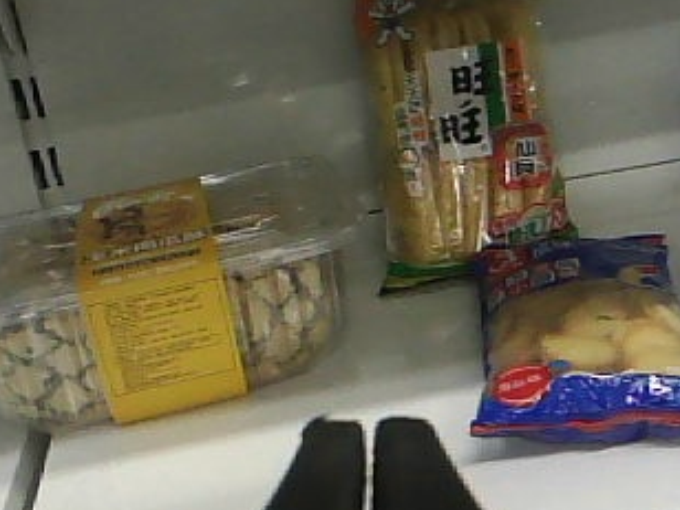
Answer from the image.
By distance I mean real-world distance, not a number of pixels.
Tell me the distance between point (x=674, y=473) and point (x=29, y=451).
33.3 cm

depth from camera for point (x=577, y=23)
73.8 cm

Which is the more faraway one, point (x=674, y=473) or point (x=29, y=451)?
point (x=29, y=451)

